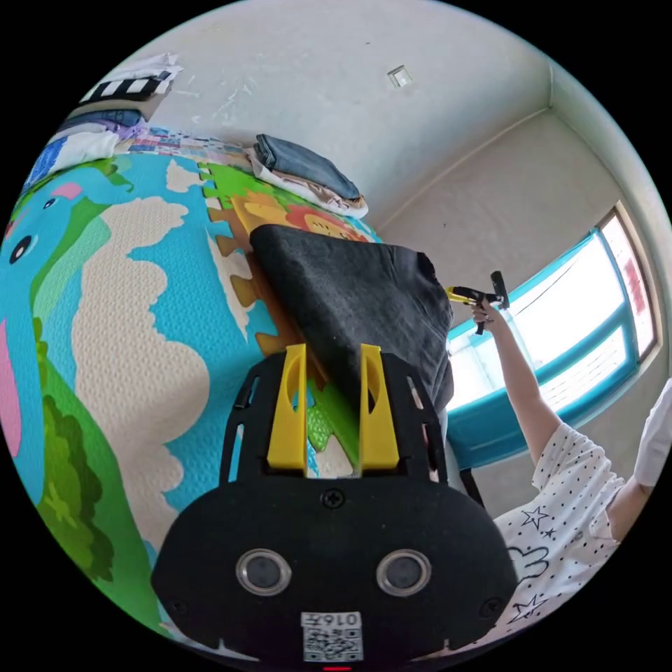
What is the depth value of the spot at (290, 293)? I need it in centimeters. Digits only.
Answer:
22.6
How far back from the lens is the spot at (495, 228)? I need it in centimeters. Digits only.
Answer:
129.6
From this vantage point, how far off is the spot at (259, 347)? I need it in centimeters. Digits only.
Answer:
20.4
